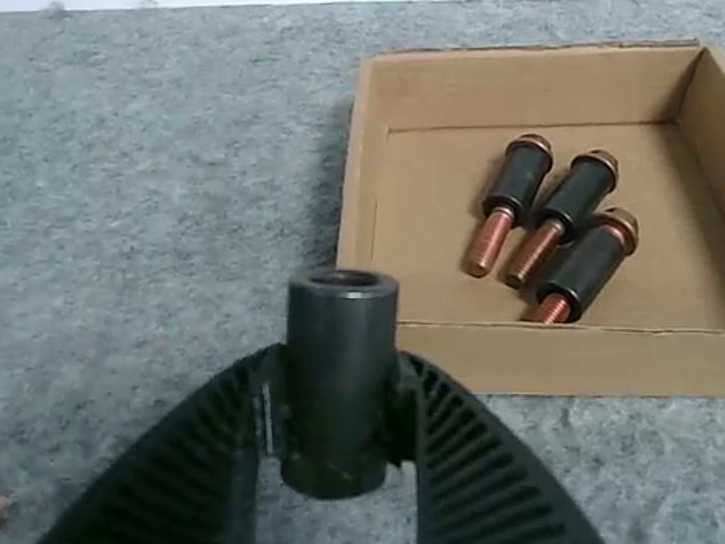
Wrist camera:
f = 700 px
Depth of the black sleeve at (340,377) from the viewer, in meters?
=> 0.113 m
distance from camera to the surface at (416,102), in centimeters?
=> 32.4 cm
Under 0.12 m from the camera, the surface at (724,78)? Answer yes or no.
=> No
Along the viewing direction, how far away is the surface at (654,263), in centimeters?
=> 26.9 cm
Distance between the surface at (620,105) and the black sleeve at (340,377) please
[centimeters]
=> 26.2 cm
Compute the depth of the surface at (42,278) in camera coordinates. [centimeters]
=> 28.7 cm
